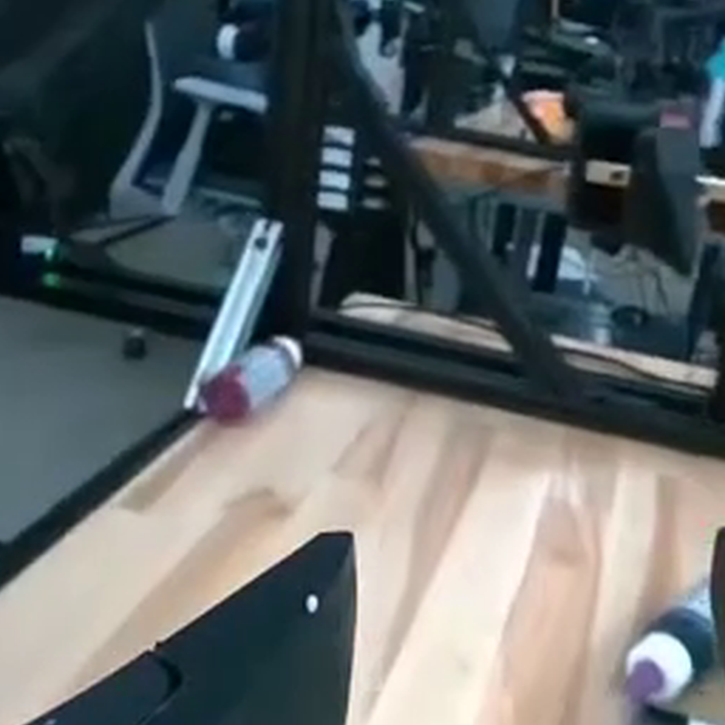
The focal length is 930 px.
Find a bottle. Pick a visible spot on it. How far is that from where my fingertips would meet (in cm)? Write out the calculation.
Where the fingertips would meet: at (557, 578), depth ≈ 10.9 cm
Bottle: at (672, 655), depth ≈ 41.9 cm
Ahead = object depth - fingertip depth = 41.9 - 10.9 = 31.0 cm
Right of the fingertips ≈ 8.3 cm
Down from the fingertips ≈ 8.8 cm
Total distance = √(ahead² + right² + down²) = √(31.0² + 8.3² + 8.8²) = 33.3 cm
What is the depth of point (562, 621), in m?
0.475
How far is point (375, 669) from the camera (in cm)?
42.4
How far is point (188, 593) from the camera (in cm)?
45.3
